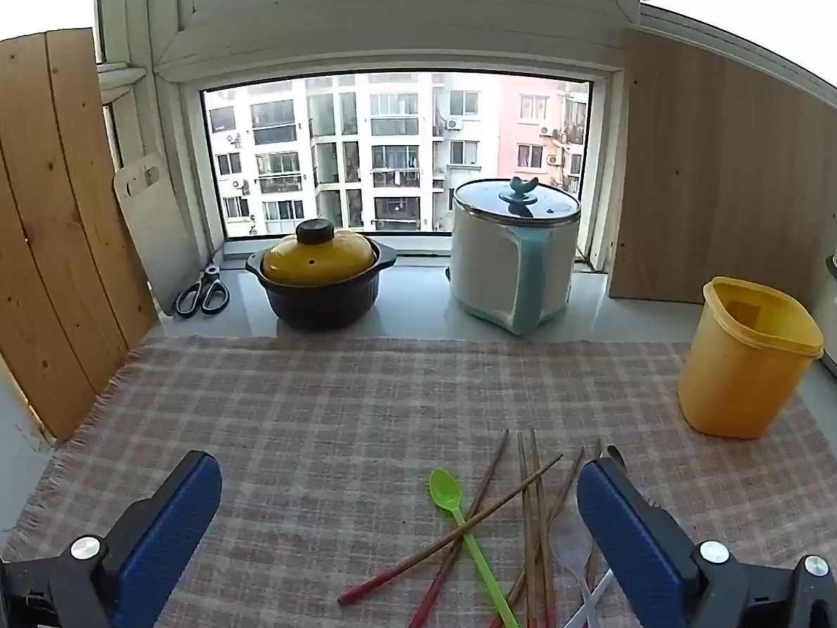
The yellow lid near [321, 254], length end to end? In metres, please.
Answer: 0.14 meters.
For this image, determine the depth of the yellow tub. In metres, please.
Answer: 0.29 meters.
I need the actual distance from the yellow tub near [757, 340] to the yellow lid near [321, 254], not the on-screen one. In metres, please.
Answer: 0.49 meters.
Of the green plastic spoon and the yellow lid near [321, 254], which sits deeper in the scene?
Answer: The yellow lid.
